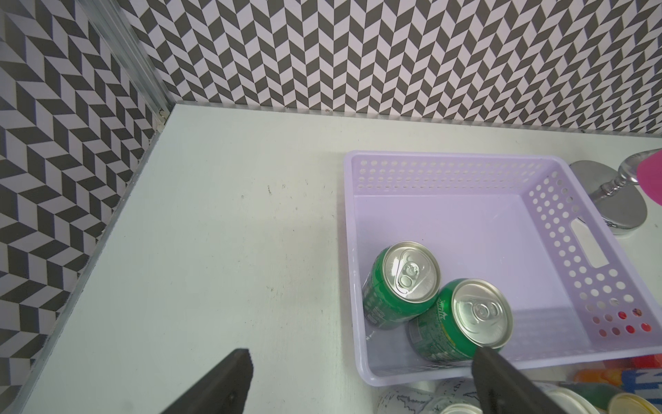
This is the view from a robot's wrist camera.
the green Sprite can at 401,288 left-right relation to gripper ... right
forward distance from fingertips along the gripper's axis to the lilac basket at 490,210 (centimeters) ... 29.5
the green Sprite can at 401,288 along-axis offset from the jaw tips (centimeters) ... 9.2
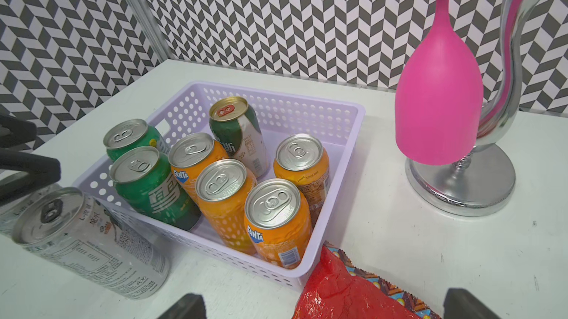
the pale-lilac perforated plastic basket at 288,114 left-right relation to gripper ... left
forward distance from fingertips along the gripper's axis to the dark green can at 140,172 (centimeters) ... 18.3
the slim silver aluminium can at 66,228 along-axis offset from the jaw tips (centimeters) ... 9.7
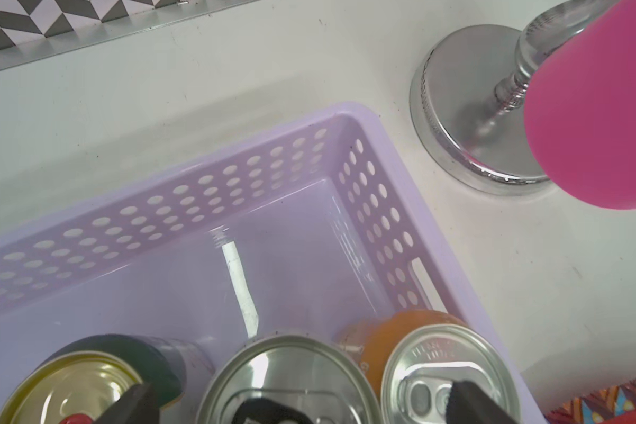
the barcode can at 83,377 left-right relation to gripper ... left
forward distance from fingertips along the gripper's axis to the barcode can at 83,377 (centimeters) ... 2.2
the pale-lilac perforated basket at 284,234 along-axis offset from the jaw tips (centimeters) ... 15.8
